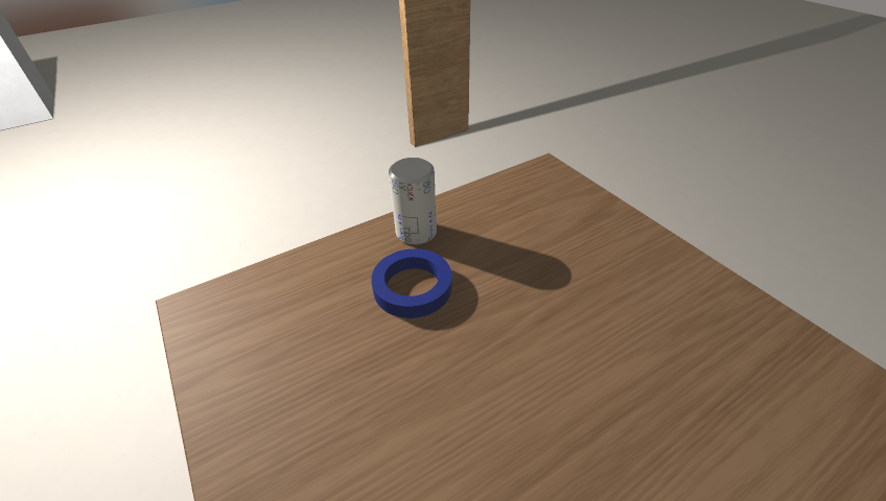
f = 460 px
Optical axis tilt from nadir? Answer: 48°
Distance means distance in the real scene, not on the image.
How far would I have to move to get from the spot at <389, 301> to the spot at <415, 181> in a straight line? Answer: 17 cm
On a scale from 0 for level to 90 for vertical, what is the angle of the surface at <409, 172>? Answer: 0°
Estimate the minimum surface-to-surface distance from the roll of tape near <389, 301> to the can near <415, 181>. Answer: 3 cm
